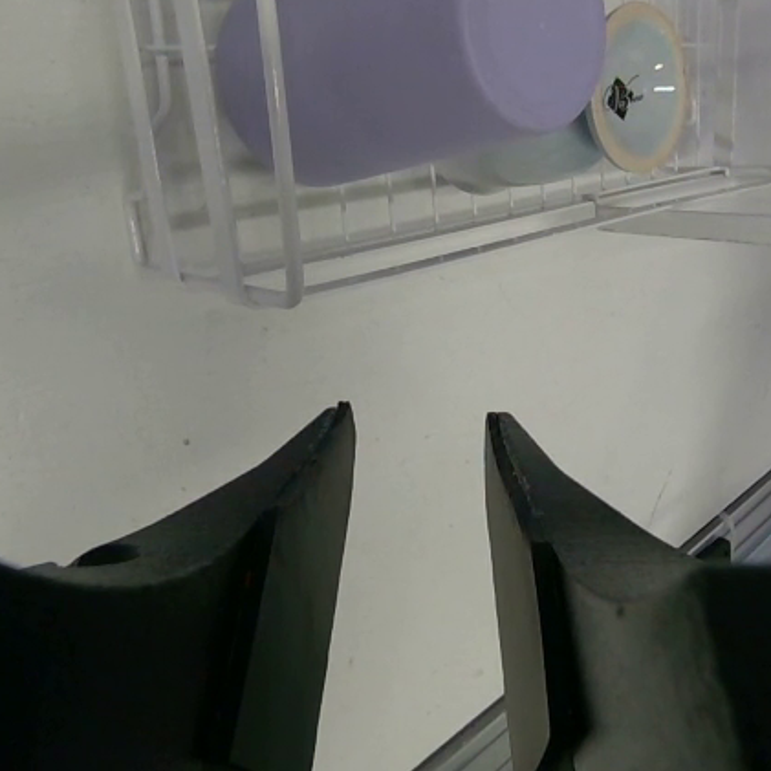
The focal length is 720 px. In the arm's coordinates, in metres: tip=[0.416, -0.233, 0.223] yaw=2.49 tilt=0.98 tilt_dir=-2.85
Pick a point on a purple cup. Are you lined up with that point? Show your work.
Purple cup: pixel (445, 41)
Spot straight below the gripper: (112, 323)
Gap right in the picture ≈ 0.039 m
Gap up in the picture ≈ 0.090 m
Picture right, in the arm's axes = (cos(yaw), sin(yaw)) = (cos(2.49), sin(2.49)) = (-0.795, 0.606)
Picture up, in the arm's axes = (-sin(yaw), cos(yaw)) = (-0.606, -0.795)
Move = gap right * picture right + gap up * picture up = 0.039 * (-0.795, 0.606) + 0.090 * (-0.606, -0.795) = (-0.086, -0.048) m
Goal = tip + move = (0.416, -0.233) + (-0.086, -0.048) = (0.330, -0.281) m
Distance to move = sqrt((-0.086)^2 + (-0.048)^2) = 0.098 m
Lined up (within 0.02 m)? 0.098 >= 0.02, so no
